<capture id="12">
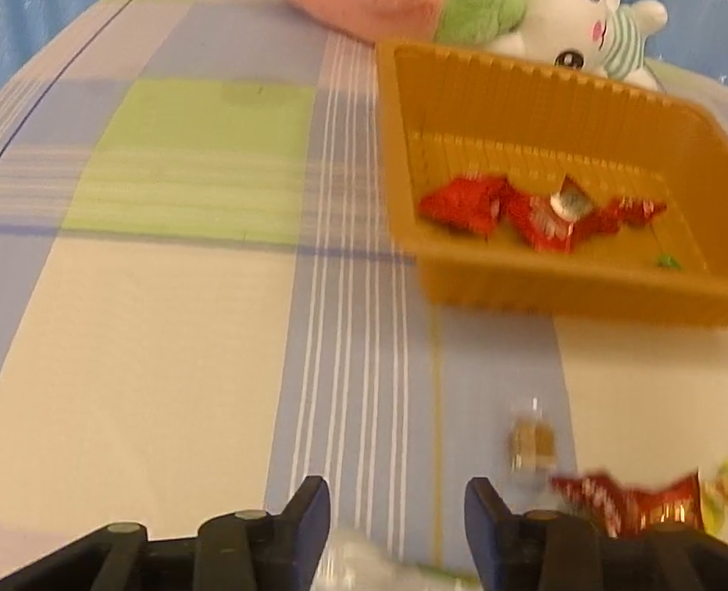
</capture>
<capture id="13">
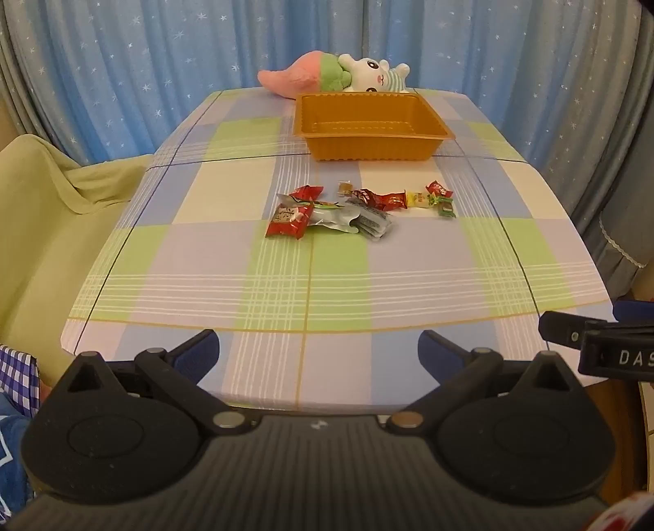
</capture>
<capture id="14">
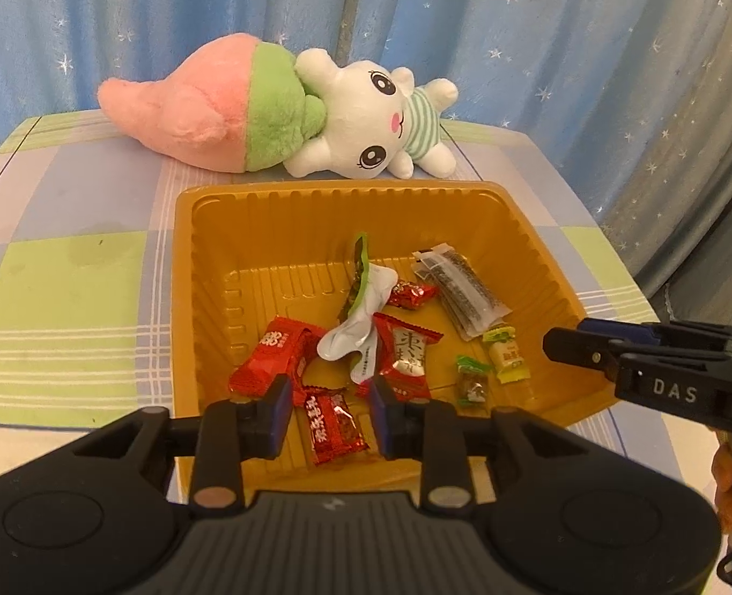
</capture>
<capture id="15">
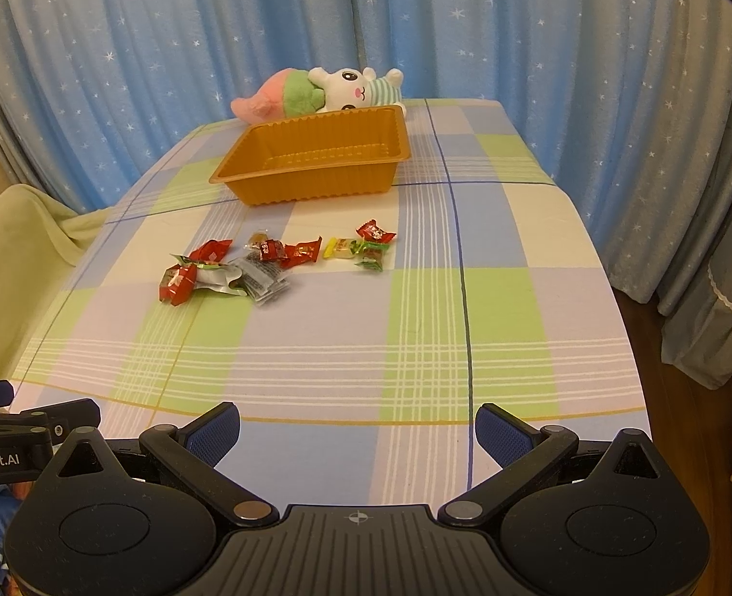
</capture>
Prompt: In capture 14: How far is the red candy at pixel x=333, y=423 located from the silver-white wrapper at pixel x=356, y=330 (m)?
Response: I'd say 0.06 metres.

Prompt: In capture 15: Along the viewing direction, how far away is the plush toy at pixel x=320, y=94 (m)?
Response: Approximately 0.63 metres.

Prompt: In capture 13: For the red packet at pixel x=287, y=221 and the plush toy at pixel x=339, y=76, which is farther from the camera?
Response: Looks like the plush toy.

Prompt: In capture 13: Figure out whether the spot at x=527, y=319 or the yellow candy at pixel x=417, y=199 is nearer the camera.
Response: It's the spot at x=527, y=319.

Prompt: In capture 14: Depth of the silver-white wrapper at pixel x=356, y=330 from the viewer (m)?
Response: Its depth is about 0.26 metres.

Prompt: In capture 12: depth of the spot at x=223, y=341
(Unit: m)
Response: The camera is 0.29 metres from the spot at x=223, y=341.

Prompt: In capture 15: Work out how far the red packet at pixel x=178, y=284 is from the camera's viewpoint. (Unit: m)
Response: Maybe 0.37 metres.

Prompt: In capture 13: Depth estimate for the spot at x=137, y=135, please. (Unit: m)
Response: It's roughly 1.01 metres from the lens.

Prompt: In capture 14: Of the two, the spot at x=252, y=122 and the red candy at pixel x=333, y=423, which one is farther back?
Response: The spot at x=252, y=122, by depth.

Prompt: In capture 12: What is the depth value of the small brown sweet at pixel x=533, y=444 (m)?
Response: The small brown sweet at pixel x=533, y=444 sits about 0.26 metres away.

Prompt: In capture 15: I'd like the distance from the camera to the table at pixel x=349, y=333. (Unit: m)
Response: Somewhere near 0.34 metres.

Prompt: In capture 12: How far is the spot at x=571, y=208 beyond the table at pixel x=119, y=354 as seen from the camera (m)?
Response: Around 0.06 metres, I think.

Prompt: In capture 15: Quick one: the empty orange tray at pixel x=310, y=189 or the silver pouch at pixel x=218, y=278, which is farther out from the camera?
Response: The farther one is the empty orange tray.

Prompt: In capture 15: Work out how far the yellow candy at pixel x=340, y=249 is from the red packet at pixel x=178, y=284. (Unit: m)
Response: They're about 0.19 metres apart.

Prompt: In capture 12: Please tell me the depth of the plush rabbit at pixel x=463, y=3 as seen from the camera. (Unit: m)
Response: 0.43 metres.

